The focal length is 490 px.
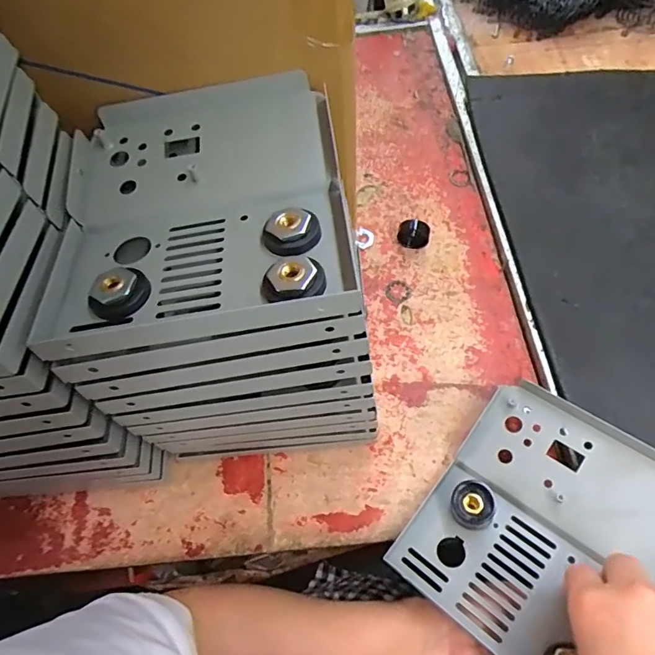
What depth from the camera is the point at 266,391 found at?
0.918 feet

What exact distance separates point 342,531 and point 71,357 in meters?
0.235

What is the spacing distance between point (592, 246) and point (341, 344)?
0.325 m

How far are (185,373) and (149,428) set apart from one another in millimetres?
77

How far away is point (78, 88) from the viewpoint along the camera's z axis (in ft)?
1.010

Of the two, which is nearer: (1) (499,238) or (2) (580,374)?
(2) (580,374)

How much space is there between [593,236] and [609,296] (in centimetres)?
6.8

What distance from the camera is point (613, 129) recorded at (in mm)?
524

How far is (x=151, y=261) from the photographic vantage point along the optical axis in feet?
0.881

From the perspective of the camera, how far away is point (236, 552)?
0.370 metres

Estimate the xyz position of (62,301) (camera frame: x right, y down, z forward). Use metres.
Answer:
(-0.147, -0.014, 0.270)

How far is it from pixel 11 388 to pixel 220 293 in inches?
4.51

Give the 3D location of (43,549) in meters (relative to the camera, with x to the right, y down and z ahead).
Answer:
(-0.225, 0.176, 0.386)

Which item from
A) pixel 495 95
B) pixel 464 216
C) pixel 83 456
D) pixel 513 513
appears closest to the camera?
pixel 83 456

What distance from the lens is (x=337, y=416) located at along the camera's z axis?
321 millimetres

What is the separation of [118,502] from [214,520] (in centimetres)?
8.3

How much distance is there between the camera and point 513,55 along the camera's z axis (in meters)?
0.605

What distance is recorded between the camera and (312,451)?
395 mm

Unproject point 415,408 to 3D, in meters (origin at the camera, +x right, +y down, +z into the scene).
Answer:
(0.073, 0.068, 0.407)

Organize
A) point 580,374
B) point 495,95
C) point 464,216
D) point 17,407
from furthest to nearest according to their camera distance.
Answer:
point 495,95, point 464,216, point 580,374, point 17,407

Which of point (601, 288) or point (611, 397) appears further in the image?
point (601, 288)

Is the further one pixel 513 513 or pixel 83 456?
pixel 513 513

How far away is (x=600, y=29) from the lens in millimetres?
623
